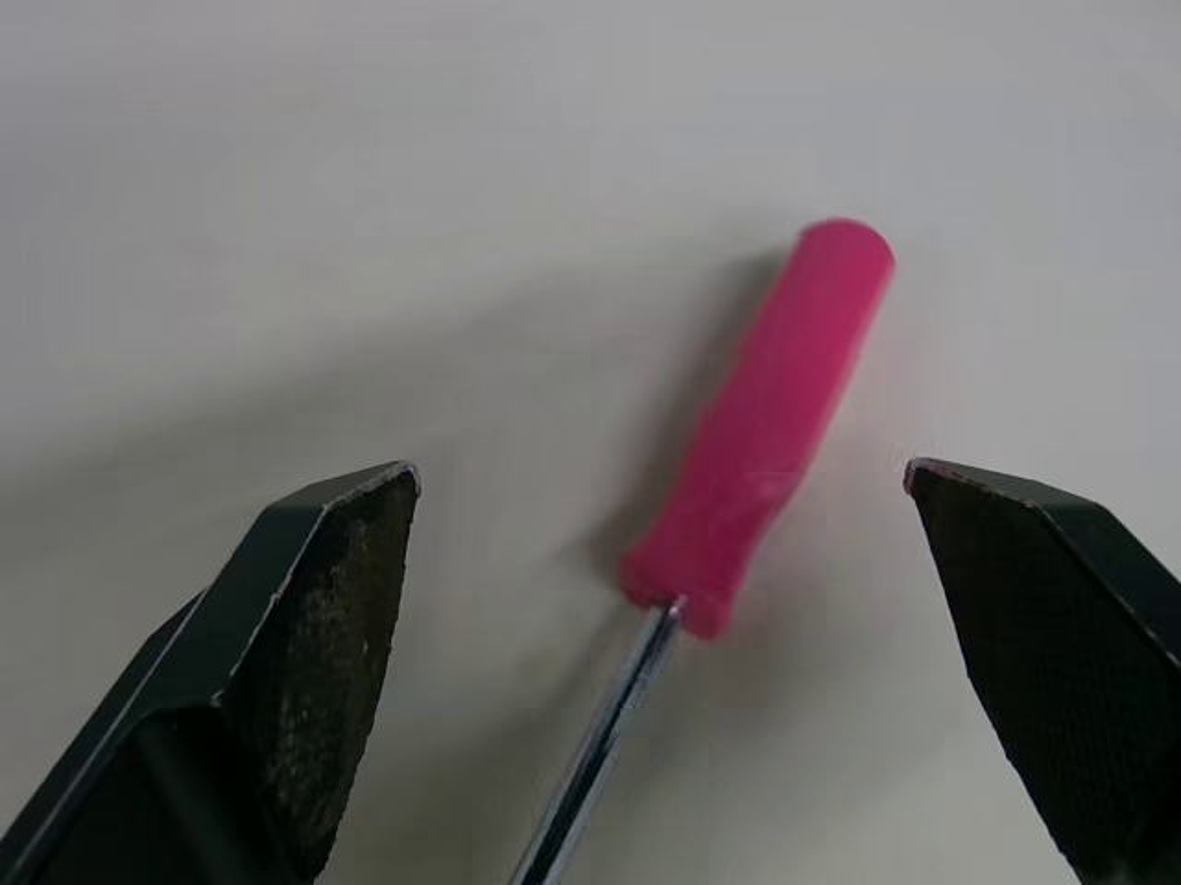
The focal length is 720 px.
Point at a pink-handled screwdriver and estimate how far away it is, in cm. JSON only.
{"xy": [761, 426], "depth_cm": 12.3}
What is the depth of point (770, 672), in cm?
10.8
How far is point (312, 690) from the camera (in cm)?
6.5
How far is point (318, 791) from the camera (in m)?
0.066
